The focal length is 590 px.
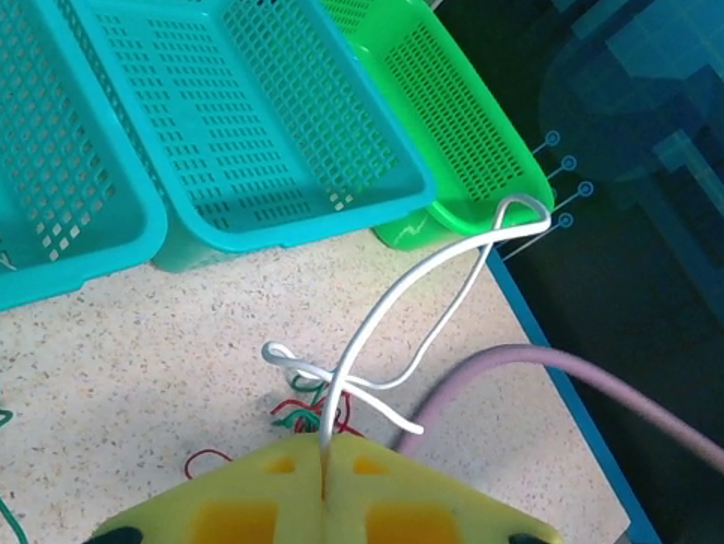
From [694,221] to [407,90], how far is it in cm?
37.5

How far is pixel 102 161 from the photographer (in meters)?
0.32

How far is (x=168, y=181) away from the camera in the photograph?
0.33 m

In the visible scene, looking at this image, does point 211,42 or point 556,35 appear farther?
point 556,35

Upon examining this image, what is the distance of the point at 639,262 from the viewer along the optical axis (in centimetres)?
66.4

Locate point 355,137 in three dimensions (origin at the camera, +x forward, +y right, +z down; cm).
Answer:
(53.9, -0.7, -12.4)

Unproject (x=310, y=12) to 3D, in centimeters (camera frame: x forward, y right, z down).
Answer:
(54.6, -4.9, -24.7)

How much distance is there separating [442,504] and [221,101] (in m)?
0.54

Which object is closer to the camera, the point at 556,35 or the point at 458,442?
the point at 458,442

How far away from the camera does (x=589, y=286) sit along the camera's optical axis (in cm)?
70.3

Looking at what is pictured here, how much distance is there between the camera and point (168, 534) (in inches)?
2.45

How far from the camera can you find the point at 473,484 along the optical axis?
52.0 centimetres

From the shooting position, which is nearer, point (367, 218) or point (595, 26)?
point (367, 218)

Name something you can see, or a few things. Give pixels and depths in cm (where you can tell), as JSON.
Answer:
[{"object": "red cable", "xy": [289, 401]}, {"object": "white cable", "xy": [415, 290]}, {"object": "green basket", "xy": [439, 90], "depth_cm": 76.2}]

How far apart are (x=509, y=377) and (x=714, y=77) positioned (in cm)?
36.4

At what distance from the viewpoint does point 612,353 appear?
693 mm

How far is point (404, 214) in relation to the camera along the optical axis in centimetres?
46.7

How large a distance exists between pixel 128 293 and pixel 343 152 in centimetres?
24.5
